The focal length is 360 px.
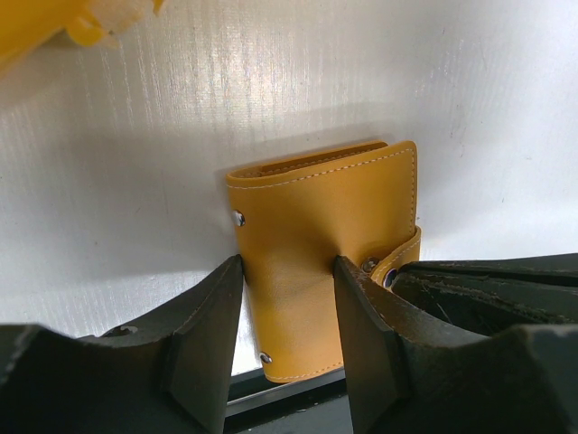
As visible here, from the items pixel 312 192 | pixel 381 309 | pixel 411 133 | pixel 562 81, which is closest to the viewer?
pixel 381 309

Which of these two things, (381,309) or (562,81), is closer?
(381,309)

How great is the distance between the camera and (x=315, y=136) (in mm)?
141

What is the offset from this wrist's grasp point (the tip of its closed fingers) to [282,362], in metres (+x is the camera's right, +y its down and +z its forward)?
(-0.003, 0.047, 0.013)

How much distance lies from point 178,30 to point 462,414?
0.399 ft

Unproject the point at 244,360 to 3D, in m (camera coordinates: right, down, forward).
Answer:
(-0.023, 0.067, 0.173)

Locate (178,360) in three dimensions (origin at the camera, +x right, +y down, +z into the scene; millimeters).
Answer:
(-21, 26, 67)

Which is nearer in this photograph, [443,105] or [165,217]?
[165,217]

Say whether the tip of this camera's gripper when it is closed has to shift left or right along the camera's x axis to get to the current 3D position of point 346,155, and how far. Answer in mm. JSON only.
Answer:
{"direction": "right", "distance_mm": 24}

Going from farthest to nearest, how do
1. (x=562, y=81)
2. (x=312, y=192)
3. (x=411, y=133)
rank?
1. (x=562, y=81)
2. (x=411, y=133)
3. (x=312, y=192)

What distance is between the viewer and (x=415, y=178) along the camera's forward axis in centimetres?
15.0

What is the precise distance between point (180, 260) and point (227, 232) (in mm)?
21

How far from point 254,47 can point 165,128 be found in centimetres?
4.1

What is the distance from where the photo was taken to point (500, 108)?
17.2cm

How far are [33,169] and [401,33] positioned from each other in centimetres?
14.0

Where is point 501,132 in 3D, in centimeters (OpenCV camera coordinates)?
(10.7, -4.6, 17.9)

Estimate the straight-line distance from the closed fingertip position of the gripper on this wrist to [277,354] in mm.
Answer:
44

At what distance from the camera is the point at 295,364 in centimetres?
16.3

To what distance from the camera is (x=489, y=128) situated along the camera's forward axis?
175 millimetres

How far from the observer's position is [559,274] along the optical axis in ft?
0.364

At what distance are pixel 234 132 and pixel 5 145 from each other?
0.229 feet

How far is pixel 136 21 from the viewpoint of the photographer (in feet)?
0.345

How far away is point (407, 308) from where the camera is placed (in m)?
0.090

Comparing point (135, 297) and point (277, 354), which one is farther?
point (277, 354)

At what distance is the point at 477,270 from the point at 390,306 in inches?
2.34

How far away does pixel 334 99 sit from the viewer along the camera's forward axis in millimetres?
138

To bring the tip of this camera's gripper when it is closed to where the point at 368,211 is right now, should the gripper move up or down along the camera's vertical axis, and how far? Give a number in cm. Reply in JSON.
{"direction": "up", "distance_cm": 2.2}
